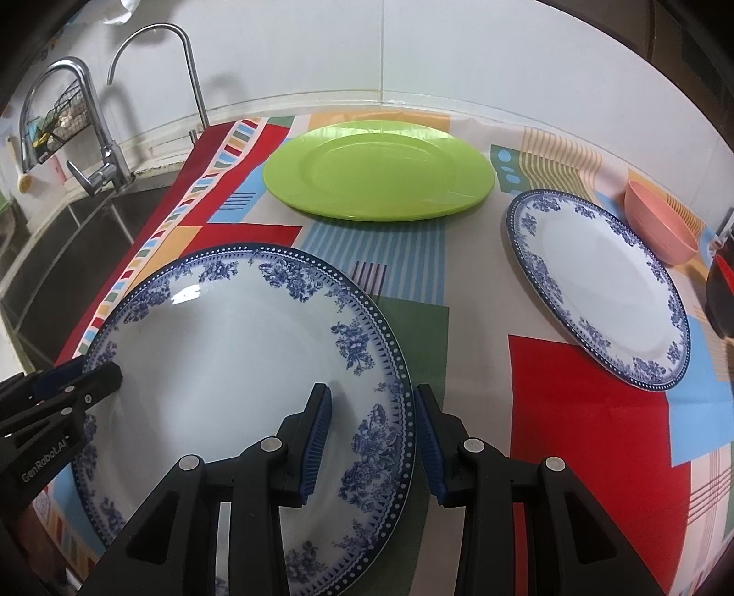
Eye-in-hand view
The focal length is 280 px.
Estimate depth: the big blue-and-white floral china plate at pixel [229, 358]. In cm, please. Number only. 13.7
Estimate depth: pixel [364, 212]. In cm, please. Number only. 18.8
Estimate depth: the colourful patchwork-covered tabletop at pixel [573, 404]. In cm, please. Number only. 12.3
